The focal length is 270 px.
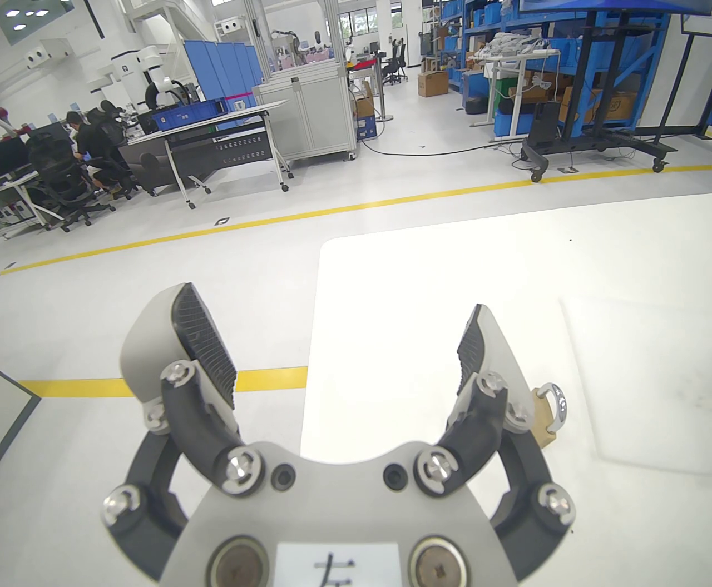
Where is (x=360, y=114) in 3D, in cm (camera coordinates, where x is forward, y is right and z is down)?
(323.9, 17.7, -223.8)

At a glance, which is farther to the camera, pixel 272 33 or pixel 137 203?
pixel 137 203

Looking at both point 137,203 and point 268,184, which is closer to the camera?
point 268,184

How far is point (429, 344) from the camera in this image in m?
0.325

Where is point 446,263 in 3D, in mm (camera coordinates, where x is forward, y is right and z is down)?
(419, 160, -49)

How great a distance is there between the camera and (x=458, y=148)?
105.26 inches

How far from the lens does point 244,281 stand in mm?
1701

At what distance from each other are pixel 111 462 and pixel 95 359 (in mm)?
733

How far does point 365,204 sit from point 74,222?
3.975 metres

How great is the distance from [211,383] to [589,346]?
37.4 centimetres

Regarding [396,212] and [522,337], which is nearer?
[522,337]

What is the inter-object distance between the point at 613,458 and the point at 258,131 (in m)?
3.031

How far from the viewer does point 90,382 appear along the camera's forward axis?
1316 mm

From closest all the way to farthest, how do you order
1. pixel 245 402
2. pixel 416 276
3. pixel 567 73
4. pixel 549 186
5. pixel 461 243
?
pixel 416 276, pixel 461 243, pixel 245 402, pixel 549 186, pixel 567 73

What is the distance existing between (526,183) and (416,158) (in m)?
1.097

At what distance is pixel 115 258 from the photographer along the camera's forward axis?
7.546 ft

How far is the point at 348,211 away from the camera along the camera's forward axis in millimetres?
2118

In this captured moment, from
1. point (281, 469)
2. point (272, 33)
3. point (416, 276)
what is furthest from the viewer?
point (272, 33)

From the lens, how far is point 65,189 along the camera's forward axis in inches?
117.94

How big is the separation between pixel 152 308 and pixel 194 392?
1.54 inches

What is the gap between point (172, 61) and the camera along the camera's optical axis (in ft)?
10.983

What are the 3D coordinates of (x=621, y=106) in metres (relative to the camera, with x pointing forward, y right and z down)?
(2.141, 2.517, -1.716)

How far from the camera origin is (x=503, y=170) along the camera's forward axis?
2.185 metres
